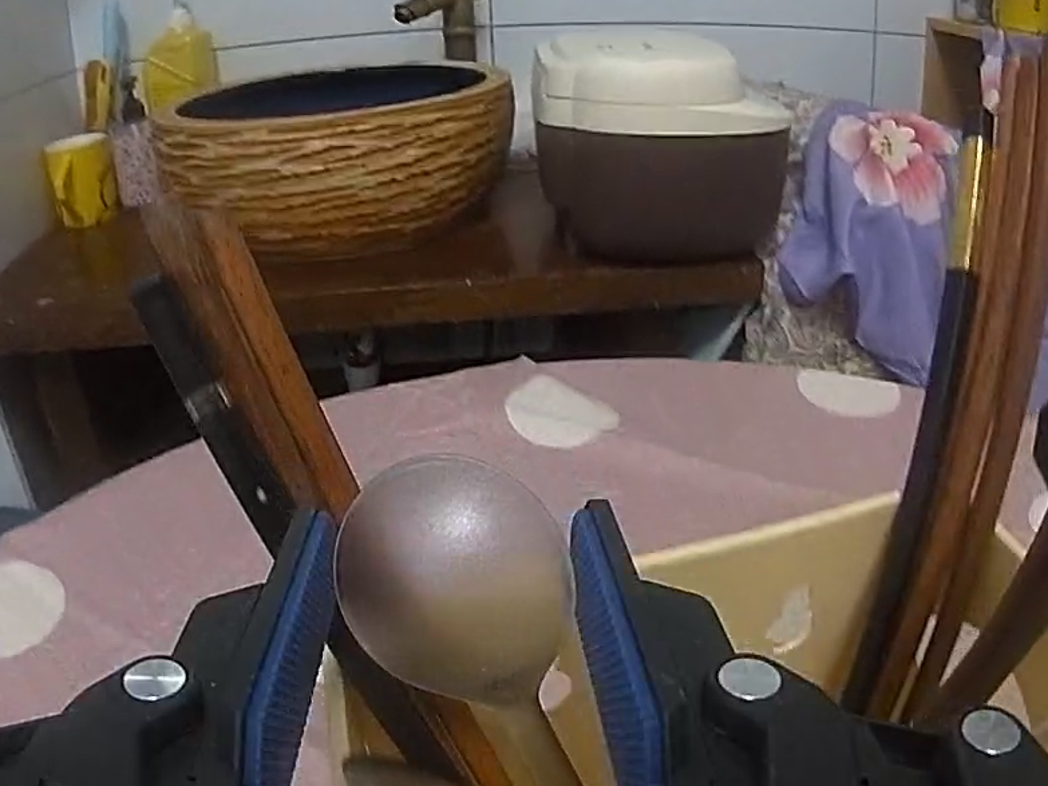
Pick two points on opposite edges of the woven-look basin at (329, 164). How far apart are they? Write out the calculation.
True size ≈ 33.9 cm
Edge pixels: (162, 175), (506, 149)
Size in pixels = sqrt((506 - 162)^2 + (175 - 149)^2) = 345 px
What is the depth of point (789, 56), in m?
1.105
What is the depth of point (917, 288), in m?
0.673
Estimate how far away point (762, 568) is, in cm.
16.1
